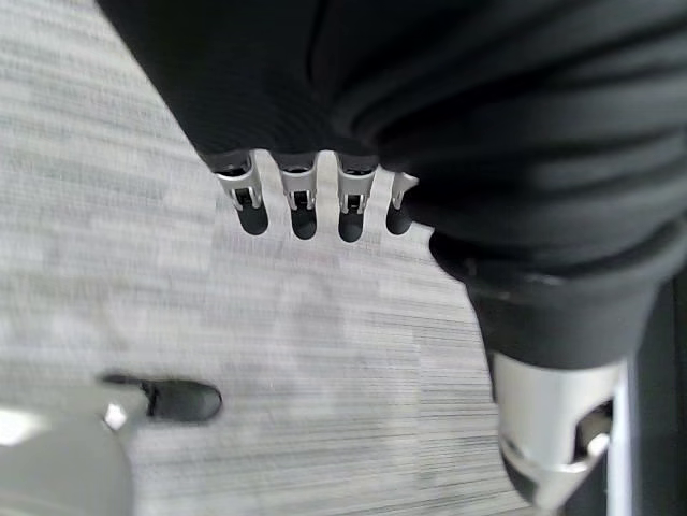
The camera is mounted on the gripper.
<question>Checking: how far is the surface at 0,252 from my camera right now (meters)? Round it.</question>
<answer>roughly 0.47 meters</answer>
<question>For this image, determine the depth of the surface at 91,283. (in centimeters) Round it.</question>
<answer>roughly 51 centimeters</answer>
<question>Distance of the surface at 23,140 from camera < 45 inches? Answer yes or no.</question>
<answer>yes</answer>
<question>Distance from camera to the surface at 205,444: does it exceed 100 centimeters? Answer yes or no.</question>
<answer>no</answer>
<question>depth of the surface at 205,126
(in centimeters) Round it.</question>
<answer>roughly 9 centimeters</answer>
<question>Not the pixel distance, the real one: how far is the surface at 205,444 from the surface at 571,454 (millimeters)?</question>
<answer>roughly 592 millimeters</answer>
